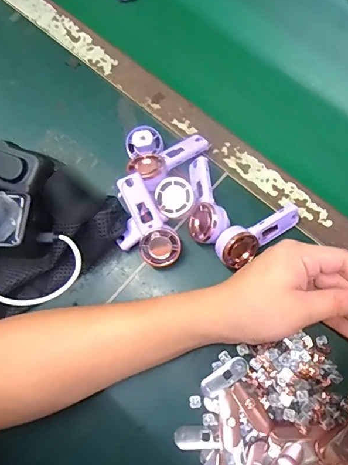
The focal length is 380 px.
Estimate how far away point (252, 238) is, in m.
0.366
